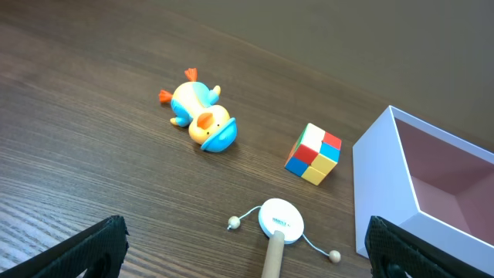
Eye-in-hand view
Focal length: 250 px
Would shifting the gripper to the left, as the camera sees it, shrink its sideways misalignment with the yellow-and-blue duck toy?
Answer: yes
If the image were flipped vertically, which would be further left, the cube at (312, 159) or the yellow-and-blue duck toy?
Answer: the yellow-and-blue duck toy
